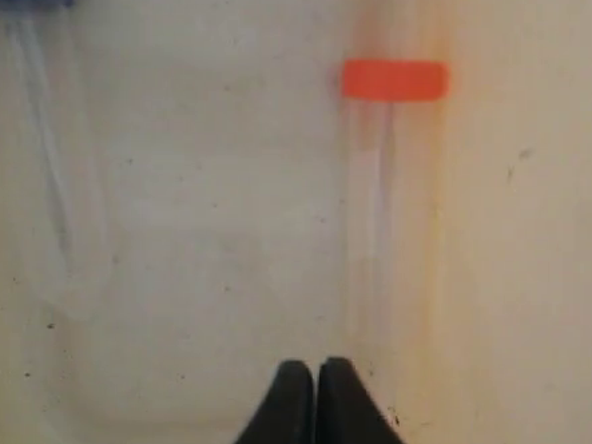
I need to know: is the orange-capped tube at [369, 221] over 30 centimeters from the camera? If something is missing from the image, reply 'can't see it'.
Answer:
no
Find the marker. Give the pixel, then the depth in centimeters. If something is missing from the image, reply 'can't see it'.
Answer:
can't see it
Any capped tubes in view?
Answer:
yes
Find the blue-capped tube and give the pixel. If something is missing from the image, reply 'can't see it'.
Answer:
[40, 141]
What's the camera's distance to pixel [151, 429]? Reply in plain English.
Answer:
26.1 centimeters, roughly.
